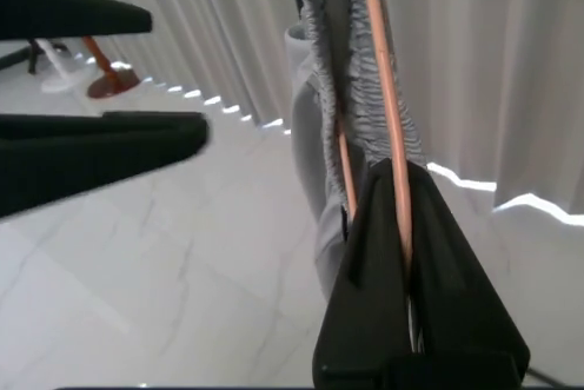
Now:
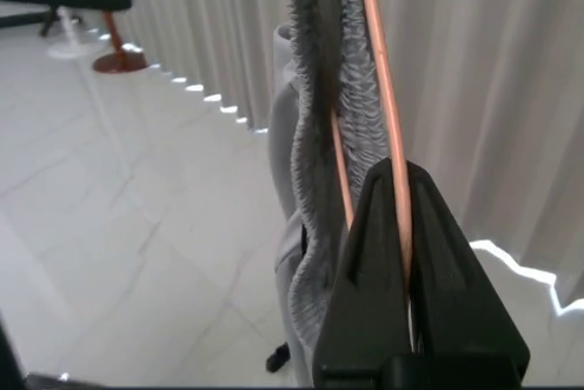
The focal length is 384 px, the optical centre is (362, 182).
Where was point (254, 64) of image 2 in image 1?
[246, 58]
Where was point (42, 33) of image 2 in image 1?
[31, 70]
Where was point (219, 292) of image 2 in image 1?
[267, 304]
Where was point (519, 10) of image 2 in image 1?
out of view
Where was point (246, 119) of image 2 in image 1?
[251, 116]
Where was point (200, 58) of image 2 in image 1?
[190, 63]
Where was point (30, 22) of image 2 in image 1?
[16, 62]
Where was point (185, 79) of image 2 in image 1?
[180, 87]
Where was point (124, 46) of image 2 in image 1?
[112, 66]
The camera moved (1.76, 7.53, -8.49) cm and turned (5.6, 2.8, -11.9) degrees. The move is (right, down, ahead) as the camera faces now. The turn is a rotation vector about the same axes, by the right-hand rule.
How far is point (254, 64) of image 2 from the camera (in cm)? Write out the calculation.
Same point in image 1: (246, 58)
Lens distortion: small
Without the rotation = (246, 58) rotated by (-5.6, -2.8, 11.9) degrees = (253, 74)
Disparity in y = 74 - 64 = 10 px
Pixels from centre = 74 - 182 = -108 px
Depth = (focal length * move down - pixels from centre * move ahead) / disparity = (384 * 7.53 - (-108) * (-8.49)) / 10 = (2891.52 - 916.92) / 10 = 1974.6 / 10 = 197.5 cm
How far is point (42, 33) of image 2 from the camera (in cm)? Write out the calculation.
Same point in image 1: (31, 70)
Lens distortion: too large to triangulate
Estimated depth: about 340.2 cm
